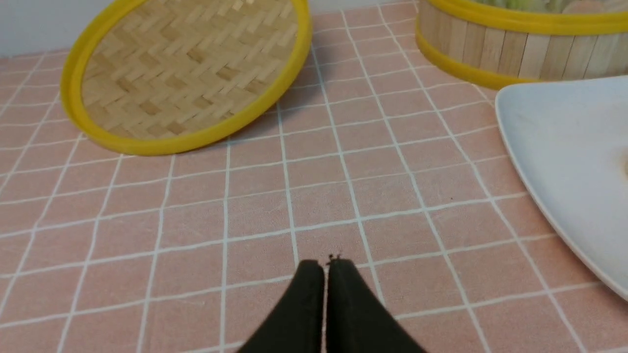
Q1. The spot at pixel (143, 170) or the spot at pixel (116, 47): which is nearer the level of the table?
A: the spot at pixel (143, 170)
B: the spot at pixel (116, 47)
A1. A: the spot at pixel (143, 170)

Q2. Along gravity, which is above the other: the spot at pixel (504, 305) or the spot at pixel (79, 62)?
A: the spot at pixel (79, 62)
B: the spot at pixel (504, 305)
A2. A: the spot at pixel (79, 62)

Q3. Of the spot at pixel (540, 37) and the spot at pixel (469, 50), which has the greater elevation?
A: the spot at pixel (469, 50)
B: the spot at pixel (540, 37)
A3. B: the spot at pixel (540, 37)

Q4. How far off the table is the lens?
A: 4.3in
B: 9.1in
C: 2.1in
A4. B: 9.1in

